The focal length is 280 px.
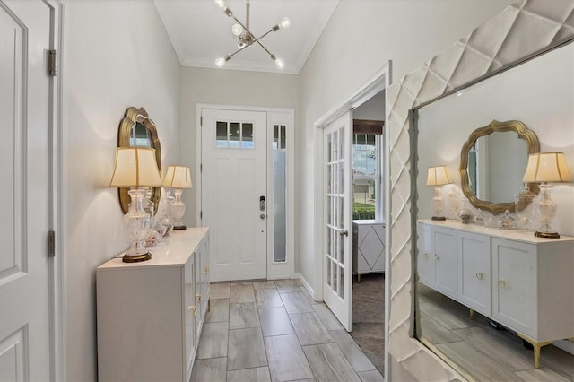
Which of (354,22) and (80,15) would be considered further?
(354,22)

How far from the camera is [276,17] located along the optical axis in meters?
2.90

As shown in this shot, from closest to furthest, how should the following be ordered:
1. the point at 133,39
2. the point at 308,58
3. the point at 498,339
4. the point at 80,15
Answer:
the point at 498,339, the point at 80,15, the point at 133,39, the point at 308,58

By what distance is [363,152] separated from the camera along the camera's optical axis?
456 cm

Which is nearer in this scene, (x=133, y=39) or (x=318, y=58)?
(x=133, y=39)

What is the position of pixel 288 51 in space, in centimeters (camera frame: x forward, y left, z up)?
(362, -2, 177)

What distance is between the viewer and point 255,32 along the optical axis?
317cm

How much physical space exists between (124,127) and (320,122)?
1937 mm

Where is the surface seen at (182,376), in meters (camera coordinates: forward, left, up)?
(1.62, 0.60, -1.06)

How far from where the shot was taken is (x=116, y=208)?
1821mm

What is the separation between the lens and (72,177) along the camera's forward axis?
1.32 metres

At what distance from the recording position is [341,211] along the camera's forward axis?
2779mm

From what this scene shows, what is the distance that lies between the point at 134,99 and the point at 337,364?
2.50 metres

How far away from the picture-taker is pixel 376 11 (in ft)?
6.24

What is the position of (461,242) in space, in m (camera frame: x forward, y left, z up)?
(1.21, -0.74, -0.22)

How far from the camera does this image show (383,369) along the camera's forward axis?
2041 mm

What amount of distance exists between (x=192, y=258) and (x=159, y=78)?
6.21 feet

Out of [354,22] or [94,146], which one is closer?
[94,146]

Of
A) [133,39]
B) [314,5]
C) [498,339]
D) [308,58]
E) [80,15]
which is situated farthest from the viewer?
[308,58]

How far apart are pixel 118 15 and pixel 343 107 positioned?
69.7 inches

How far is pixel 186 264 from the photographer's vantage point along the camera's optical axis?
171cm

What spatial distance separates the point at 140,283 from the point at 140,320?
20 cm

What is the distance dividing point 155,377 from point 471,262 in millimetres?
1711
